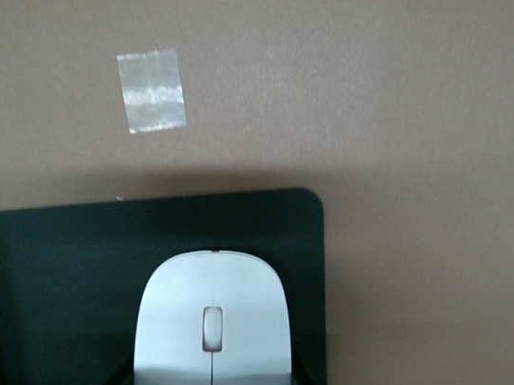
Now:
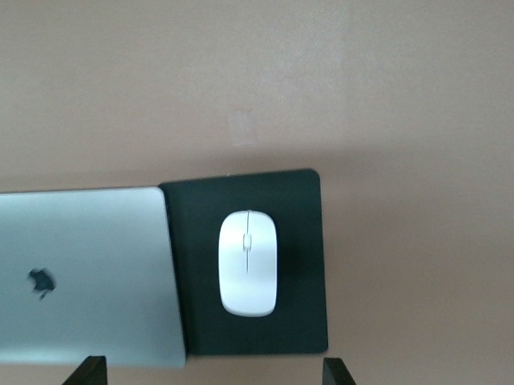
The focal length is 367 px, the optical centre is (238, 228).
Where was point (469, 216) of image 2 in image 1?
out of view
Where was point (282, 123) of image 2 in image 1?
[243, 86]
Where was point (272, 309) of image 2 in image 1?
out of view
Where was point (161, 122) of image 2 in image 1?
out of view
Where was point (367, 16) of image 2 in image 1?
out of view
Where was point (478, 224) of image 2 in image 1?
out of view
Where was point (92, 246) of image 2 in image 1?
out of view
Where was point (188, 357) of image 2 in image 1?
out of view
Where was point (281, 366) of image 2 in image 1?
out of view
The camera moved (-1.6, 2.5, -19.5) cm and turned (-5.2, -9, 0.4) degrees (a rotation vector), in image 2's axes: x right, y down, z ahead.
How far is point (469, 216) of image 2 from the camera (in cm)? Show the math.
In image 1: out of view, so can't triangulate
Depth by eye ≈ 34.0 cm
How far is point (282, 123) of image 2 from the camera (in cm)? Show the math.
In image 1: (243, 86)
Lens distortion: small
Without the rotation = (243, 86) rotated by (5.2, 9, -0.4) degrees = (302, 43)
Disparity in y = 43 − 123 = -80 px
Pixels from centre = 43 − 228 = -185 px
Depth = (focal length × move down − pixels from centre × move ahead) ÷ disparity = (367 × 2.5 − (-185) × (-19.5)) ÷ (-80) = (917.5 − 3607.5) ÷ (-80) = -2690 ÷ (-80) = 33.6 cm
